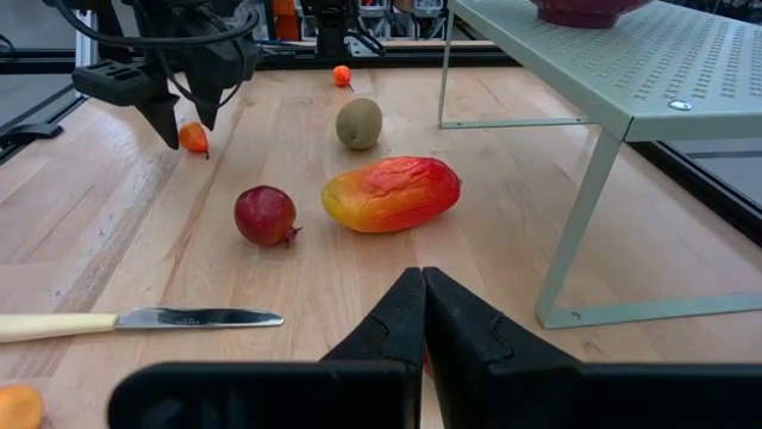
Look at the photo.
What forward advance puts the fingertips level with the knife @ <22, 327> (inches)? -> Around 4.3 in forward.
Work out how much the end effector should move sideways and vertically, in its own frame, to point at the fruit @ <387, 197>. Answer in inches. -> It's 0.3 in left and 1.6 in down in the gripper's frame.
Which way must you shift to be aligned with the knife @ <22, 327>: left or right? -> Left, no doubt.
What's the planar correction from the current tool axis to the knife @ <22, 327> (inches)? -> You'd move 9.6 in left and 3.9 in down.
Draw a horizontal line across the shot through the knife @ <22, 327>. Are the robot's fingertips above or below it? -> The robot's fingertips appear above the knife @ <22, 327> in the shot.
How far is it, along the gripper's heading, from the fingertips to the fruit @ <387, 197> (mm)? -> That'd be 204 mm.
